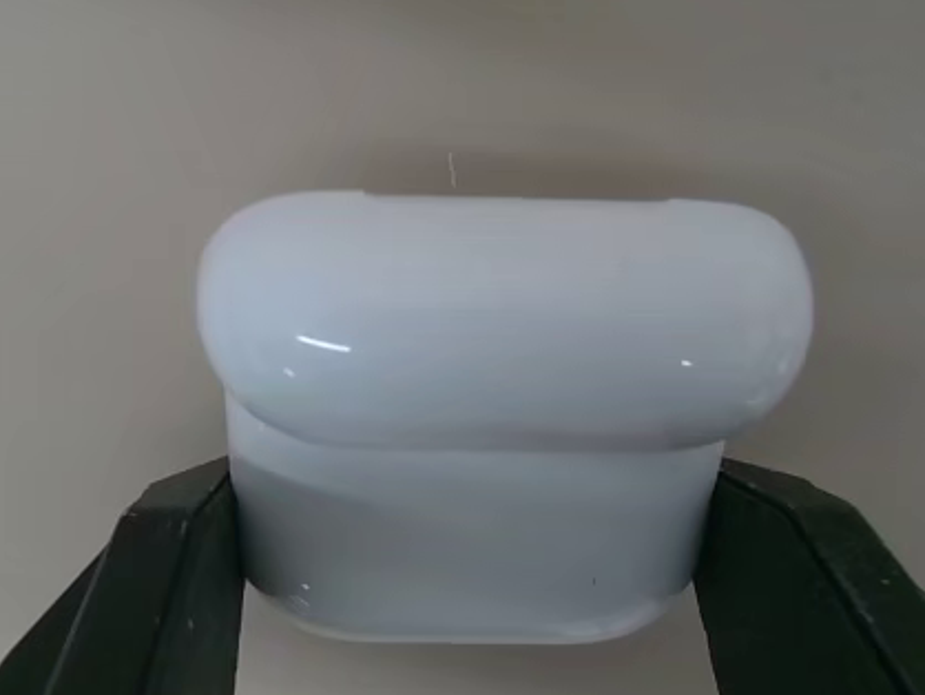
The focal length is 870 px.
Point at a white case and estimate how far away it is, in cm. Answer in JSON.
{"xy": [503, 437], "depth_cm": 7.7}
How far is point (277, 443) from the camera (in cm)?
8.2
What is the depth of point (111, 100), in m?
0.085
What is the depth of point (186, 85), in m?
0.084
